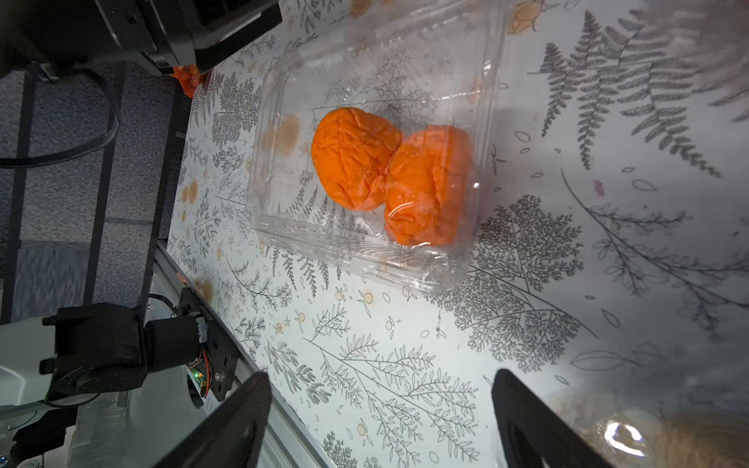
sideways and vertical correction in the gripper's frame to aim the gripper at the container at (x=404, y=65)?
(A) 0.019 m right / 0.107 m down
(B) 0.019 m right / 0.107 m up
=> B
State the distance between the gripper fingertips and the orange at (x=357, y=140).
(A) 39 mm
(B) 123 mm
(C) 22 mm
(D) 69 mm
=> B
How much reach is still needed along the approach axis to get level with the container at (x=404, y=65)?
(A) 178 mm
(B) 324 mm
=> A
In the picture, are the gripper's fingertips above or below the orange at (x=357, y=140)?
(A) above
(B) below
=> B
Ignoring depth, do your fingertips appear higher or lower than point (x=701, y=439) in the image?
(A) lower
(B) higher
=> B
